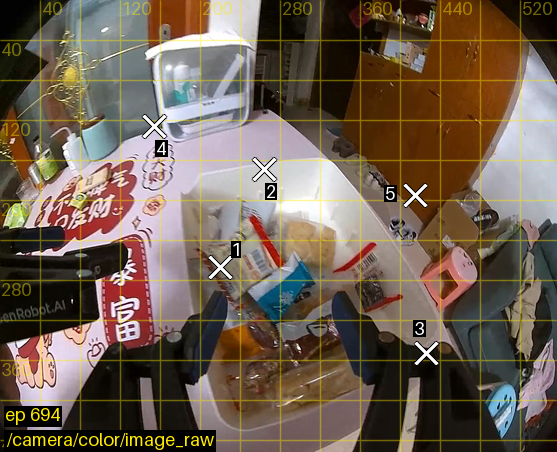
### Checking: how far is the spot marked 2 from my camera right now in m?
Approximately 0.317 m.

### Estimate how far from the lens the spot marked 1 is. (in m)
Estimated at 0.200 m.

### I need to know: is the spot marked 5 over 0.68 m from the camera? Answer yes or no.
yes

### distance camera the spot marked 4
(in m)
Roughly 0.595 m.

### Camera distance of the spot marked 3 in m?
Approximately 0.060 m.

